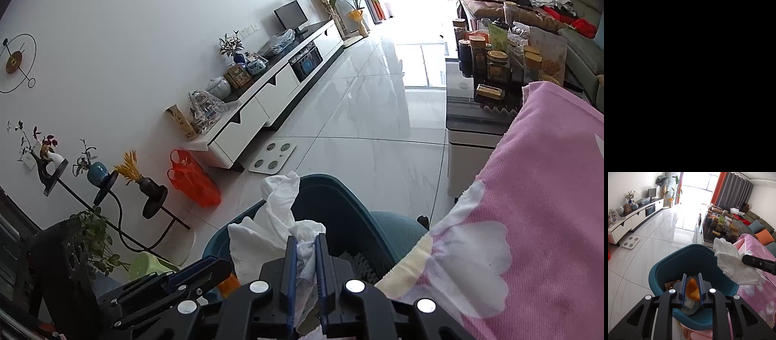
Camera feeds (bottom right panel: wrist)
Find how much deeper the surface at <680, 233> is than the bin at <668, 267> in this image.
126 centimetres
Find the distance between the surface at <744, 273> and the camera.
12 centimetres
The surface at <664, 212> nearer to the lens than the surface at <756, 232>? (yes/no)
No
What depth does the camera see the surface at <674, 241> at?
126 centimetres
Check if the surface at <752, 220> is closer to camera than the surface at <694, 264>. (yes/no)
No
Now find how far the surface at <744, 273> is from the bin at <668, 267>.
18 centimetres
